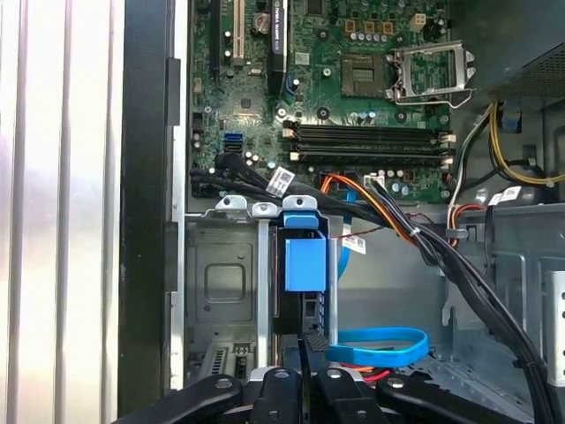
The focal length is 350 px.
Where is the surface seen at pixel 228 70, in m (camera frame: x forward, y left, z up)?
(0.314, 0.048, 0.133)

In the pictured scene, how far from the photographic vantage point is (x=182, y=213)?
16.1 centimetres

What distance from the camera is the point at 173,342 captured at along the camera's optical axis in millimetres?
159

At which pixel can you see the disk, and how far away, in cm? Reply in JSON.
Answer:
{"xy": [305, 261], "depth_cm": 17.5}

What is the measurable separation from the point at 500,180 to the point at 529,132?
0.206 feet

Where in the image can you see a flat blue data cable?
[380, 345]

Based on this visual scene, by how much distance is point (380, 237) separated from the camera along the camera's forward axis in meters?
0.345

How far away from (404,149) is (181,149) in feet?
0.762

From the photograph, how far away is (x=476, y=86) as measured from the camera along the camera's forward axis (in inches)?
12.19

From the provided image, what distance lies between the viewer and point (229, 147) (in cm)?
30.8

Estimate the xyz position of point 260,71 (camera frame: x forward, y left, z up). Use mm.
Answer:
(319, 18, 134)

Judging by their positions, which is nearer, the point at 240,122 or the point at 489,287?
the point at 489,287

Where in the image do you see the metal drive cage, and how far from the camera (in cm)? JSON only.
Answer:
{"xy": [222, 283], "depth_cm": 32.5}

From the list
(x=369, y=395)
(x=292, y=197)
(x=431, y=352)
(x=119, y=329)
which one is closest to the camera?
(x=369, y=395)

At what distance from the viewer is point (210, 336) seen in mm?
319

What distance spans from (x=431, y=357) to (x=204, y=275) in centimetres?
22.5

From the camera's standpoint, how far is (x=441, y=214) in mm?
340

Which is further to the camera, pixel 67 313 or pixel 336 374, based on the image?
pixel 67 313

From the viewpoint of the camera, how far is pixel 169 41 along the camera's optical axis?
0.160 meters

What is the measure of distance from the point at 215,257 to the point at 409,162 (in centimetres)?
19.8
